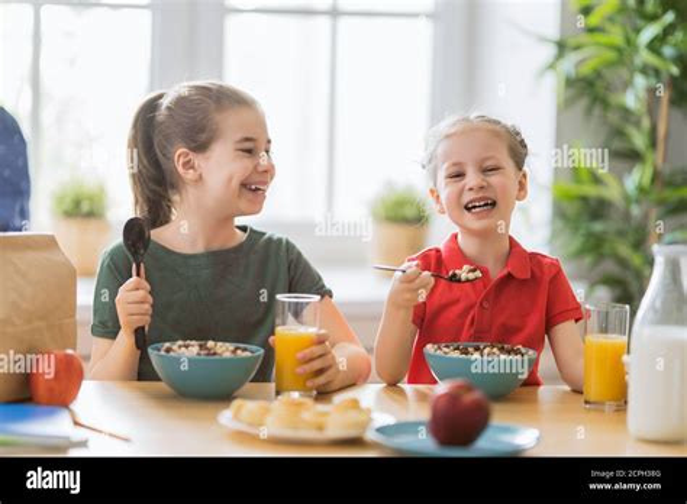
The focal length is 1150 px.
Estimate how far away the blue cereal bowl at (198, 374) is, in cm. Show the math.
Endpoints: (149, 356), (264, 356)
Physical size ≈ 16.4 cm
Size in pixels = 264 - 149 = 115 px
Distance from the camera = focal length · physical size / size in pixels = 1150 · 16.4 / 115 = 164.0 cm
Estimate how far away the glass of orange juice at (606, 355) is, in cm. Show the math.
Endpoints: (609, 302), (605, 409)
Physical size ≈ 15.5 cm
Size in pixels = √((609 - 605)² + (409 - 302)²) = 107 px
Distance from the camera = focal length · physical size / size in pixels = 1150 · 15.5 / 107 = 166.6 cm
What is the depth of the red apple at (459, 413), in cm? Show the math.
Endpoints: (459, 380), (459, 446)
Physical size ≈ 7.7 cm
Size in pixels = 446 - 380 = 66 px
Distance from the camera = focal length · physical size / size in pixels = 1150 · 7.7 / 66 = 134.2 cm
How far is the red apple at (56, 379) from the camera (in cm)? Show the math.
Endpoints: (58, 351), (58, 406)
Physical size ≈ 7.7 cm
Size in pixels = 406 - 351 = 55 px
Distance from the camera = focal length · physical size / size in pixels = 1150 · 7.7 / 55 = 161.0 cm
